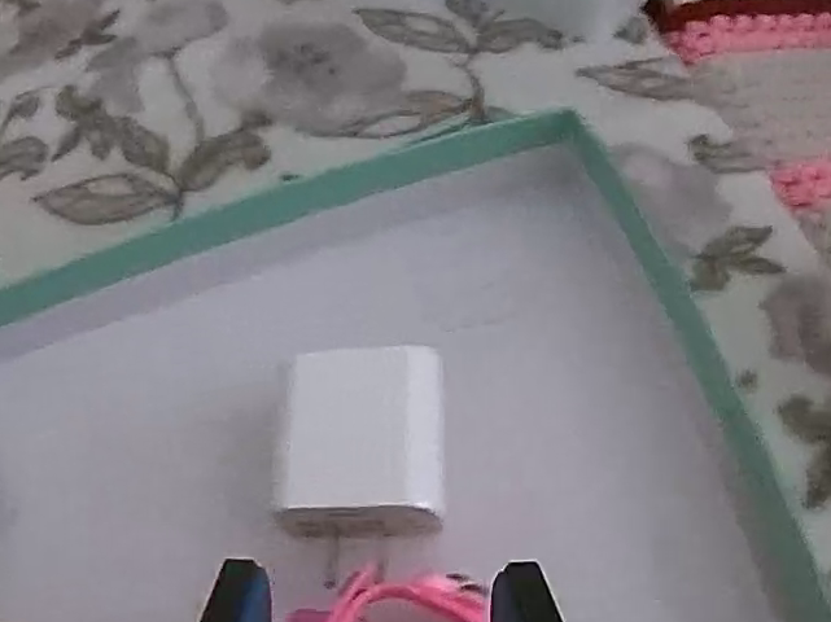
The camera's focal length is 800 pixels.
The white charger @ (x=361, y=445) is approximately 3.9 centimeters in width.
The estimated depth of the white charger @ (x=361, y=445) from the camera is 18.8 centimeters.
